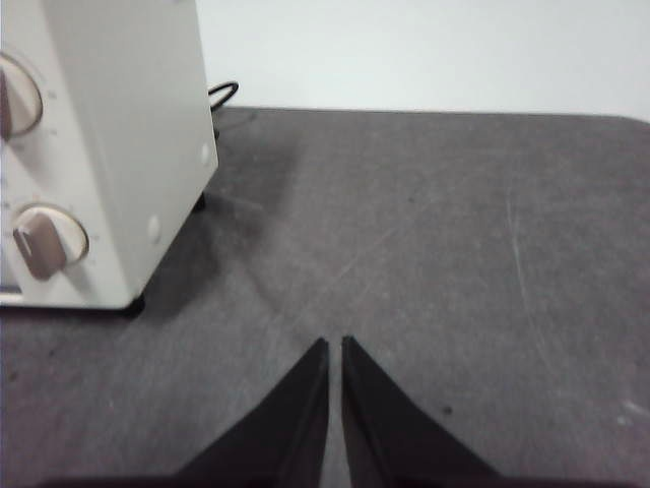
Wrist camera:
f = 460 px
Out of pixel (400, 320) and pixel (241, 442), which one is the farther away? Tell me briefly.
Answer:
Pixel (400, 320), I'd say.
Is pixel (521, 103) farther from the camera than pixel (56, 258), or is it the other way around? Tell me briefly.
Answer:
Pixel (521, 103) lies farther out.
From where the camera stands, is pixel (171, 233) or pixel (86, 149) closer? Tell me briefly.
Answer:
Pixel (86, 149) is nearer the lens.
What distance is pixel (274, 244) from the camera at? Tell me briefly.
Answer:
Depth: 378 millimetres.
